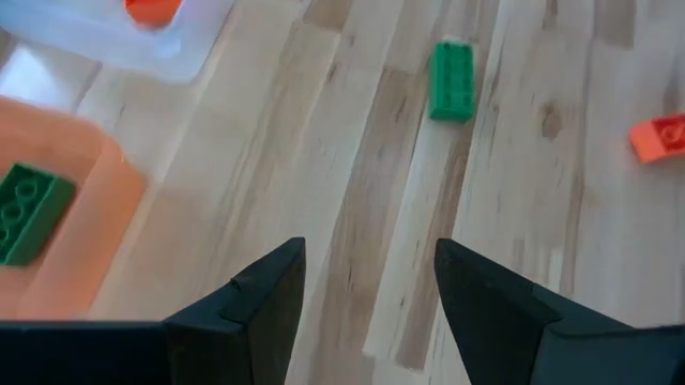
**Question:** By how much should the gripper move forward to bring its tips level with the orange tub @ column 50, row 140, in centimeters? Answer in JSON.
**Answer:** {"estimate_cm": 15.6}

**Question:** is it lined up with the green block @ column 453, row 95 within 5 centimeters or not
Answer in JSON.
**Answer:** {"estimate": false}

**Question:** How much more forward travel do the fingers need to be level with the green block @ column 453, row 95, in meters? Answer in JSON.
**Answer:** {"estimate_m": 0.188}

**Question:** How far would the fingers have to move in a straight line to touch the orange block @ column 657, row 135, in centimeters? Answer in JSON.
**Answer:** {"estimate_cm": 29.4}

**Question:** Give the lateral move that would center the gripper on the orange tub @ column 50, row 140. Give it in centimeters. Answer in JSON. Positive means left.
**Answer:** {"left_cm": 22.9}

